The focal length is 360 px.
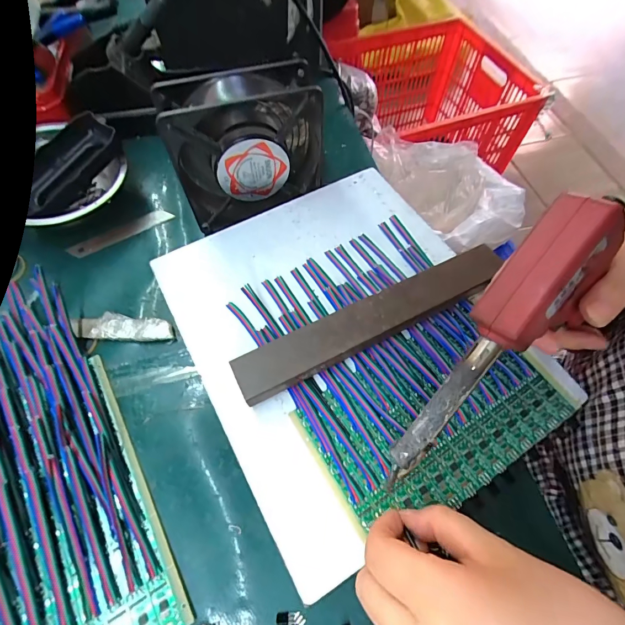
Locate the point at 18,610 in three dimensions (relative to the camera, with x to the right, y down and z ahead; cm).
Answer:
(-16.7, 16.9, 20.3)

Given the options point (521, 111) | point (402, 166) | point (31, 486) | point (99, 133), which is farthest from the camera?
point (521, 111)

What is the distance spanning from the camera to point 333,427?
0.228m

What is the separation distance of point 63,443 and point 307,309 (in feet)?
0.612

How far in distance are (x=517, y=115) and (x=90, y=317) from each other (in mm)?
1259

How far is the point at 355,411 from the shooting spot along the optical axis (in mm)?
233

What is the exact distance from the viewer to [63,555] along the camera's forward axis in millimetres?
218

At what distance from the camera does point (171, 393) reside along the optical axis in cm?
27.2

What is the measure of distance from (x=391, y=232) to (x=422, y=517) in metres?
0.209

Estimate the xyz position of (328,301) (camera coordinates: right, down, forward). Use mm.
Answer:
(12, -9, 271)

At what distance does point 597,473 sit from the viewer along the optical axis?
0.220m

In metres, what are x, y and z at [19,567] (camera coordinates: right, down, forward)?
(-0.174, 0.151, 0.212)

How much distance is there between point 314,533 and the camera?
203 millimetres

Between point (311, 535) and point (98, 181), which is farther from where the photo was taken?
point (98, 181)

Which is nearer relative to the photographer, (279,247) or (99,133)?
(279,247)

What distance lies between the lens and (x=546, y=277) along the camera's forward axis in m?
0.170

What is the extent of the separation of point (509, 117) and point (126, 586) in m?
1.326

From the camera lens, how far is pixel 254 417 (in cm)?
23.4

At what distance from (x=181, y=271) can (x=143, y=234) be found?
97mm

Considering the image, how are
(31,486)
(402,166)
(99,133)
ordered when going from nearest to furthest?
(31,486), (99,133), (402,166)

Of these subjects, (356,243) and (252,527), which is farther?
(356,243)

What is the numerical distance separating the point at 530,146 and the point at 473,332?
5.568 feet

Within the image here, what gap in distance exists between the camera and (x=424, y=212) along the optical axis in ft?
2.306
